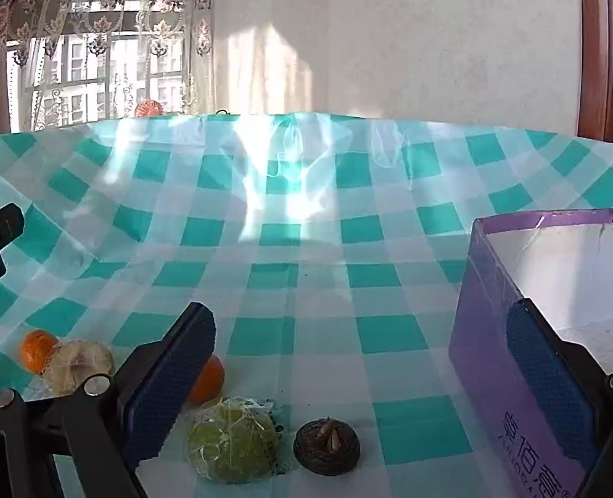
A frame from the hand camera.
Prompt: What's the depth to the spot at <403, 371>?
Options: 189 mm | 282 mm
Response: 282 mm

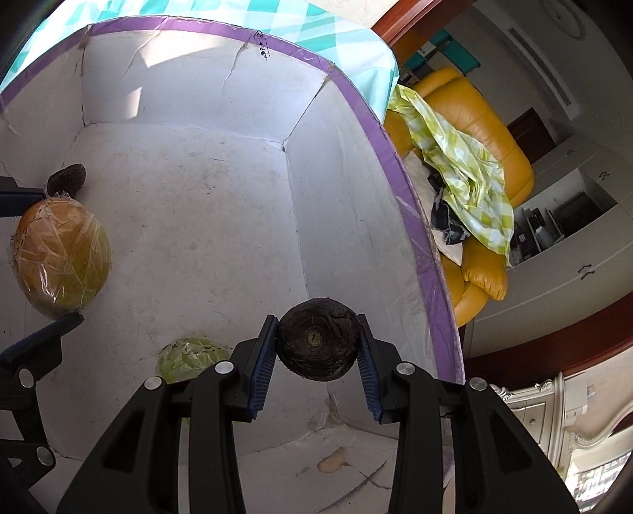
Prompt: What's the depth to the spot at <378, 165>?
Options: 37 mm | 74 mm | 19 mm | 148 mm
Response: 148 mm

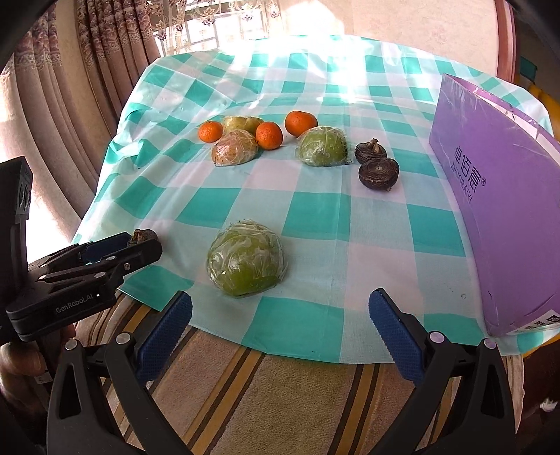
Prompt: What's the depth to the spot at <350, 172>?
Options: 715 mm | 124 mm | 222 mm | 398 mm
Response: 222 mm

